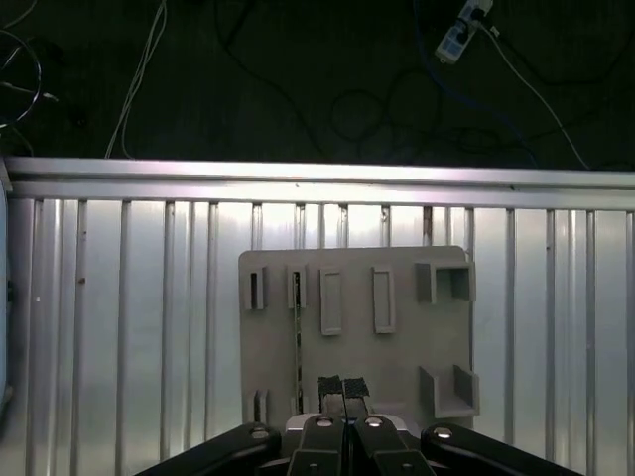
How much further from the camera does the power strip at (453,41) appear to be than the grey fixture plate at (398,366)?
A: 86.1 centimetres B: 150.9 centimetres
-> A
